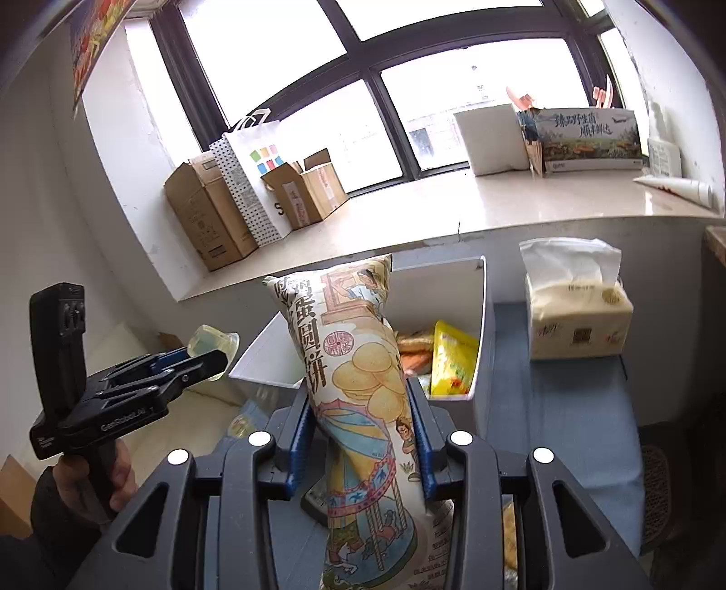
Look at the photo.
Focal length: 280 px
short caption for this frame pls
Gripper holding a snack bag near a window

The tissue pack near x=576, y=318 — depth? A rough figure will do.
9in

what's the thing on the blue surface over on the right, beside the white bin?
It's a soft pack of tissues with one sheet sticking out of the top.

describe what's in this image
A black gripper holds a tall, illustrated beige snack bag over a blue surface with a white bin of packets and a tissue pack, while a hand holds a second gripper at left and boxes sit on the windowsill behind.

